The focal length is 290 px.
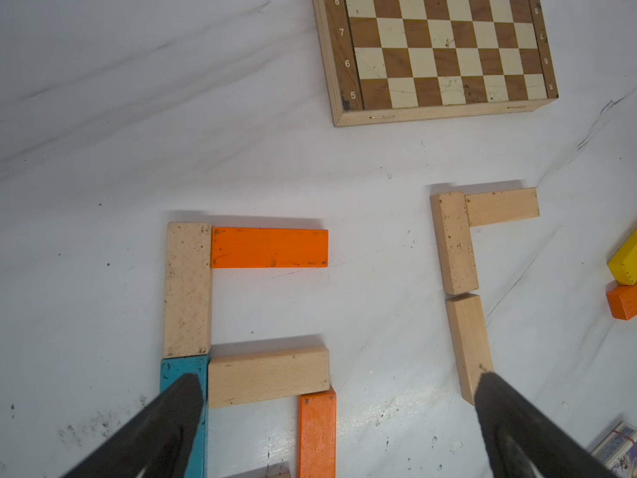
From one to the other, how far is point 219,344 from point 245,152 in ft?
0.475

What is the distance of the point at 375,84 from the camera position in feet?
0.779

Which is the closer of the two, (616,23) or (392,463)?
(392,463)

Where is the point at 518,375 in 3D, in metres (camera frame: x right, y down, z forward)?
(0.204, 0.130, 0.284)

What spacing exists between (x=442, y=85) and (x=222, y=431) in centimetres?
32.5

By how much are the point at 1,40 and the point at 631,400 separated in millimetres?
665

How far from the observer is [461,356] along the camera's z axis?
10.28 inches

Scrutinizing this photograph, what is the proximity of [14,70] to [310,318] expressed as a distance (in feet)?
0.890

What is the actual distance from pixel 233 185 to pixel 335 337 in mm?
146

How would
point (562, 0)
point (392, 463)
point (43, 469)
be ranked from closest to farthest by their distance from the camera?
point (43, 469), point (392, 463), point (562, 0)

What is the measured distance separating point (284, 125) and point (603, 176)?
0.384 metres

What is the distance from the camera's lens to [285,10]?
25.6 centimetres

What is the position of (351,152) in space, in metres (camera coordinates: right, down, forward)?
(0.031, -0.075, 0.261)

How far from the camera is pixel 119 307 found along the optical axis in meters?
0.221

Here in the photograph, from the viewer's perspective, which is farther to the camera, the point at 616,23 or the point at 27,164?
the point at 616,23

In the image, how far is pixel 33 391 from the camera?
0.686 ft

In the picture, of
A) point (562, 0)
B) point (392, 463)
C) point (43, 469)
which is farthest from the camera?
point (562, 0)

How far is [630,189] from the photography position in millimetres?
331

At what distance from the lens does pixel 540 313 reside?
0.962ft

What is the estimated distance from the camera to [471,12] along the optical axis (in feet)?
0.856

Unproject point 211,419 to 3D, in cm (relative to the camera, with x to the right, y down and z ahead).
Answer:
(-7.9, 12.6, 22.8)

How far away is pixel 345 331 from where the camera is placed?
0.824 ft

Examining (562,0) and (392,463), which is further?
(562,0)
